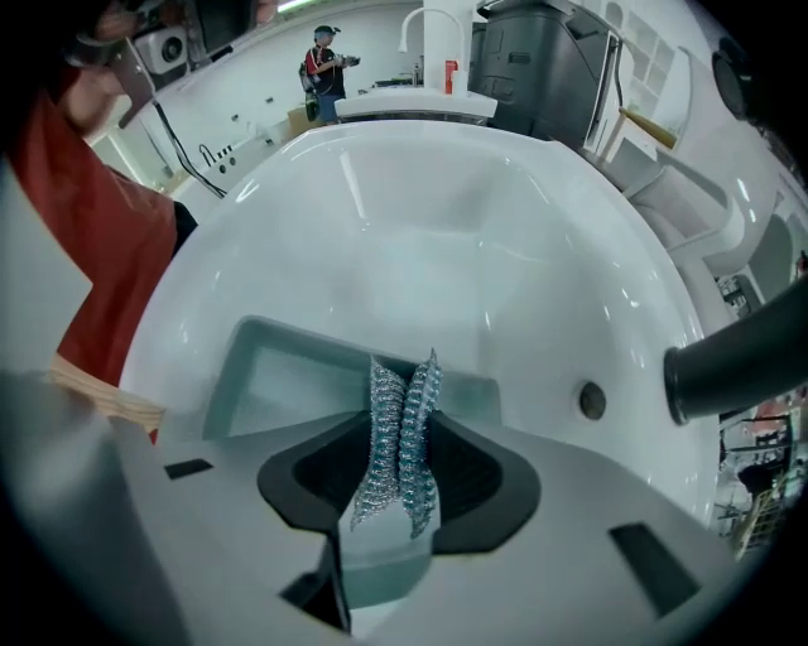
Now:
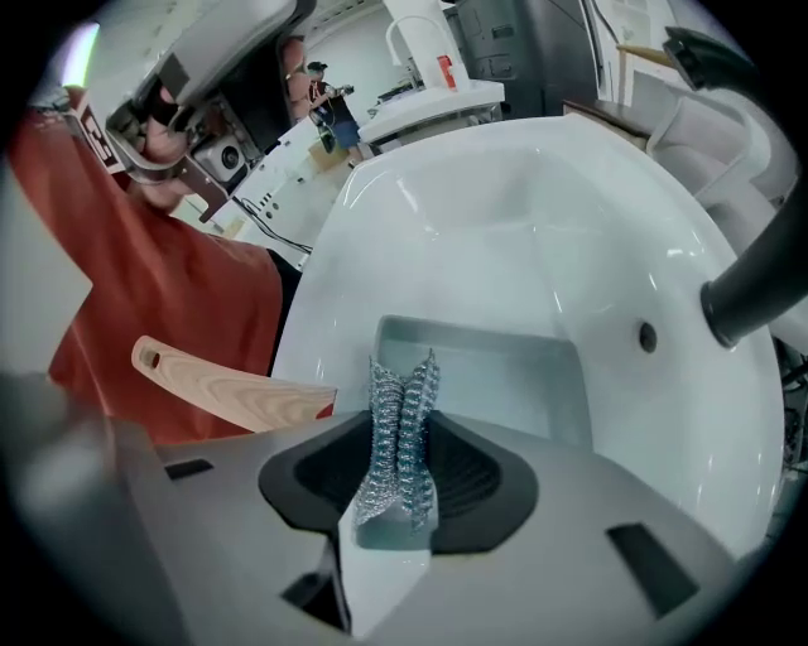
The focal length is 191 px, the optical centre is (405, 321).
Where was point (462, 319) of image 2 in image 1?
[372, 331]
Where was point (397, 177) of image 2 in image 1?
[341, 150]
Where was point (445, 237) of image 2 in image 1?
[379, 231]
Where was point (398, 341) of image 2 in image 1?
[275, 348]
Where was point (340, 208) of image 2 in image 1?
[264, 168]
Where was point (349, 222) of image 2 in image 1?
[265, 185]
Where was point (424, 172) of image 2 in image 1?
[376, 151]
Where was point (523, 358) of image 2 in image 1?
hidden
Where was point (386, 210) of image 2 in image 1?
[318, 182]
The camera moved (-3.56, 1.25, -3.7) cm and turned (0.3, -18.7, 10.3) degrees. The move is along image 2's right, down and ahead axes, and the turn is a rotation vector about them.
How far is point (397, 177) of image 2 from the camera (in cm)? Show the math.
In image 1: (341, 150)
Lens distortion: too large to triangulate
Depth ~ 23.3 cm
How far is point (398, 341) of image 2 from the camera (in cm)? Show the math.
In image 1: (275, 348)
Lens distortion: too large to triangulate
Depth ~ 17.2 cm
